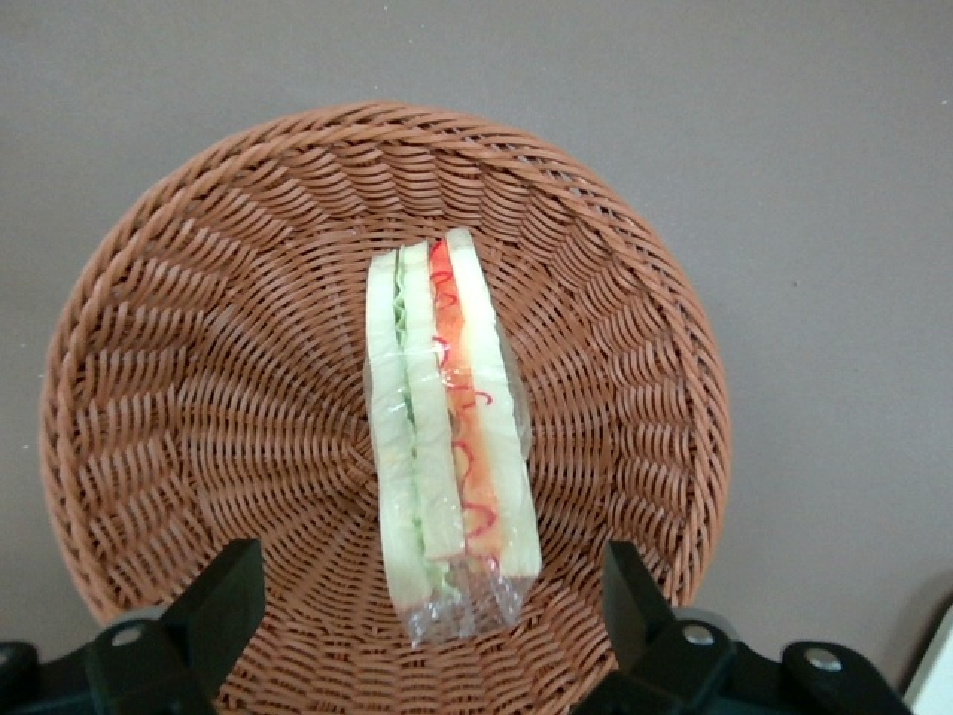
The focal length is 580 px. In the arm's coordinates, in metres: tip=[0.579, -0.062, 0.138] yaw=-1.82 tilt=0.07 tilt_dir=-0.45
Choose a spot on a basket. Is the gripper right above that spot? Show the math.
Basket: pixel (206, 417)
Spot straight below the gripper: (438, 540)
Error right in the picture ≈ -0.121 m
Error up in the picture ≈ 0.016 m
Picture right, in the arm's axes = (cos(yaw), sin(yaw)) = (cos(-1.82), sin(-1.82)) = (-0.247, -0.969)
Picture up, in the arm's axes = (-sin(yaw), cos(yaw)) = (0.969, -0.247)
Move = error right * picture right + error up * picture up = -0.121 * (-0.247, -0.969) + 0.016 * (0.969, -0.247) = (0.045, 0.113) m
Target = tip + move = (0.579, -0.062) + (0.045, 0.113) = (0.624, 0.051) m
Length of the move = sqrt(0.045^2 + 0.113^2) = 0.122 m
Lined up (within 0.02 m)? 0.122 >= 0.02, so no
